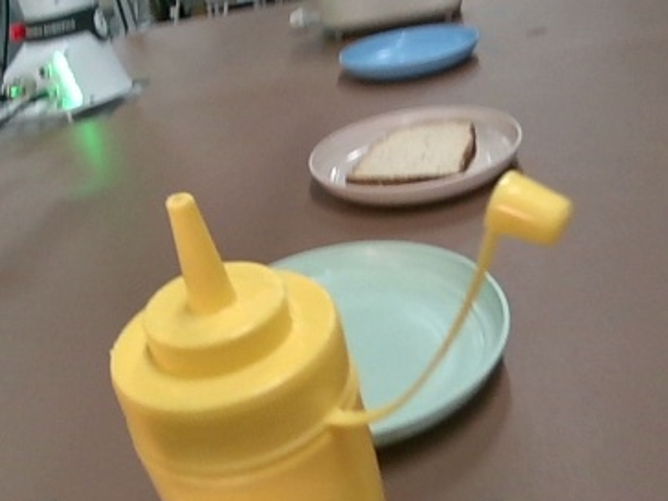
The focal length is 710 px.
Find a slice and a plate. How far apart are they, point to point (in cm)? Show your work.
Slice: pixel (430, 151), depth: about 66.5 cm
Plate: pixel (336, 156), depth: about 69.8 cm
Gap in the image plane: about 8.7 cm
Depth gap = 69.8 - 66.5 = 3.3 cm
Distance = sqrt(gap in the image plane^2 + depth gap^2) = sqrt(8.7^2 + 3.3^2) = 9.3 cm
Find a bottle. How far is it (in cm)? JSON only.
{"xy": [233, 373], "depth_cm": 16.6}
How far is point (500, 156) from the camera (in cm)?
63.8
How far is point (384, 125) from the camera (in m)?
0.742
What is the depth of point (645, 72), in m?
0.796
